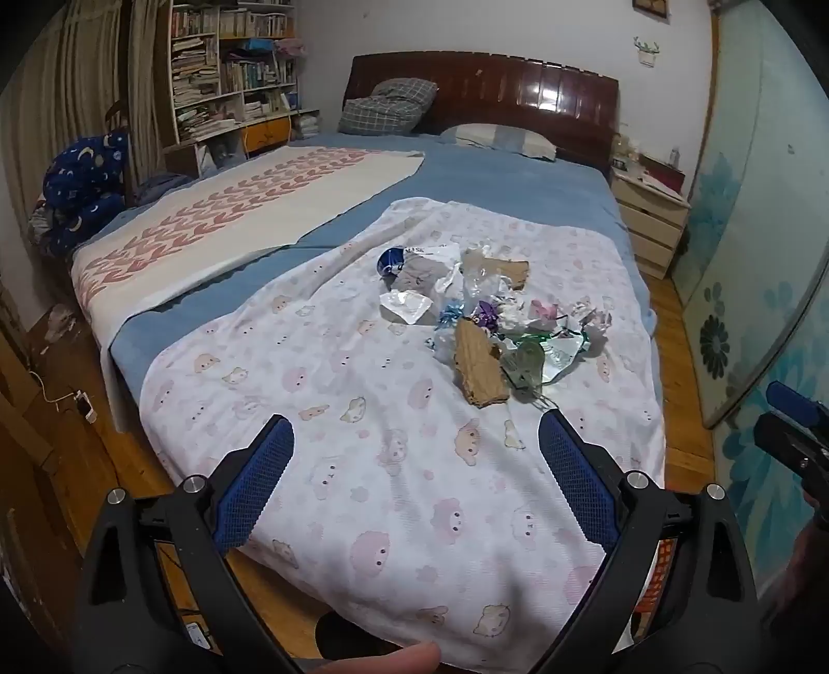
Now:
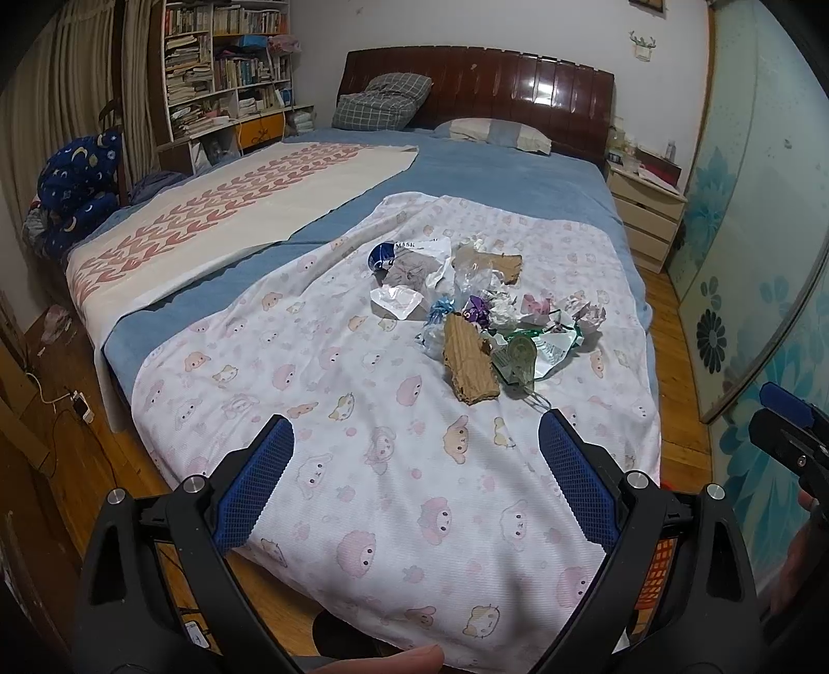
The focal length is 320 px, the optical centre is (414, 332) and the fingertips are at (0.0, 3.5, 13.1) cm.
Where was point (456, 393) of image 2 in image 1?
[466, 396]
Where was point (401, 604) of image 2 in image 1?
[414, 604]
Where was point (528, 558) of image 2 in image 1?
[539, 557]
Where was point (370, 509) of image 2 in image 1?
[384, 510]
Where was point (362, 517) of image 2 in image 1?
[376, 518]
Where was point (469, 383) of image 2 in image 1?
[479, 387]
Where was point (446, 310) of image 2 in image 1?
[456, 315]
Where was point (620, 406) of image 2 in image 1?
[626, 409]
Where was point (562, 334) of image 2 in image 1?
[569, 339]
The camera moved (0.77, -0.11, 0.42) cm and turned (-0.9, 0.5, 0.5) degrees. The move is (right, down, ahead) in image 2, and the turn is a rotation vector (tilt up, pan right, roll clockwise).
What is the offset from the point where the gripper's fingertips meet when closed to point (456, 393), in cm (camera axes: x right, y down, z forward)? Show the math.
Same point in image 1: (466, 396)
Lens distortion: small
Corrected for the turn = (466, 396) rotated by (0.9, -0.5, -0.5) degrees = (464, 390)
Parallax in x = 464 - 456 = 8 px, too small to triangulate
Estimated depth ≈ 26.4 cm
Right of the camera ≈ 3.6 cm
Down from the camera ≈ 5.1 cm
From the fingertips = (right, down, depth) - fingertips = (3.6, 5.1, 26.4) - (0.0, 3.5, 13.1) = (3.6, 1.6, 13.3) cm
Between the fingers? no
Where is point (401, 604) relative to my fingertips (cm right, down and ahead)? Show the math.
Same point in image 1: (414, 604)
Lens distortion: too large to triangulate
Estimated depth ≈ 13.9 cm
Right of the camera ≈ -0.7 cm
Down from the camera ≈ 16.2 cm
From the fingertips = (right, down, depth) - fingertips = (-0.7, 16.2, 13.9) - (0.0, 3.5, 13.1) = (-0.7, 12.7, 0.8) cm
Between the fingers? no
